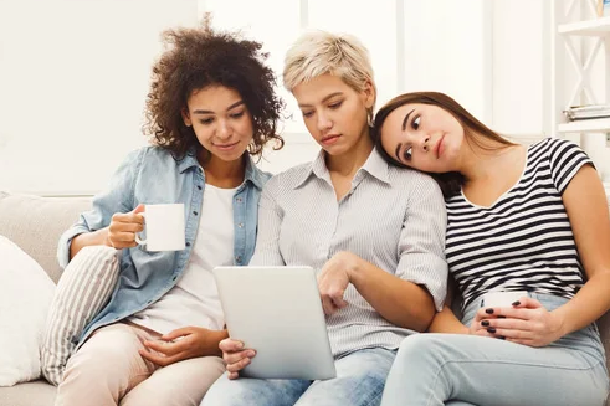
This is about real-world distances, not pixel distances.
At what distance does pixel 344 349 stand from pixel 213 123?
623 millimetres

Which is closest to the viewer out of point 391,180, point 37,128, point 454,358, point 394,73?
point 454,358

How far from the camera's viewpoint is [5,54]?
3.90 m

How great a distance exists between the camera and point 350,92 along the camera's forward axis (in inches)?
80.2

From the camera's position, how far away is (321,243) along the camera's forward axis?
1.97 meters

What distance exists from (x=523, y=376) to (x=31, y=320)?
1.11m

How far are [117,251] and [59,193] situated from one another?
197cm

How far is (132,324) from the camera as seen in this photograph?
206cm

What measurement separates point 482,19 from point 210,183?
3.02 metres

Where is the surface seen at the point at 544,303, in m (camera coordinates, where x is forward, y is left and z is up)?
(1.79, -0.47, -0.20)

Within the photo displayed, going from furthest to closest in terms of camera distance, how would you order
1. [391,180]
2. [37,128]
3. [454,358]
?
[37,128] > [391,180] > [454,358]

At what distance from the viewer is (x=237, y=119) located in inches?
84.1

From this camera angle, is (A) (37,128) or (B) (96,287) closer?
(B) (96,287)

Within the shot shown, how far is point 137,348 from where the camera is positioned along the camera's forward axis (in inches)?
76.5

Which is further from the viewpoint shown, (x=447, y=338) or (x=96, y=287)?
(x=96, y=287)

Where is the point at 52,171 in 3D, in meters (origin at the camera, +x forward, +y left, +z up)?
(3.95, 1.08, 0.13)

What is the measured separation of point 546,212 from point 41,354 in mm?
1142

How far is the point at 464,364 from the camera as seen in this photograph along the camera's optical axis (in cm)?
159

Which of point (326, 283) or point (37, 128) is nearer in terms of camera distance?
point (326, 283)

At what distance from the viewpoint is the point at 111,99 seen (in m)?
4.03

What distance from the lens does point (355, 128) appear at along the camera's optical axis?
80.5 inches

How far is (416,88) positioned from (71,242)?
3.13m

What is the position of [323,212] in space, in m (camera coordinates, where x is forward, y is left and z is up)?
(2.01, -0.04, -0.02)
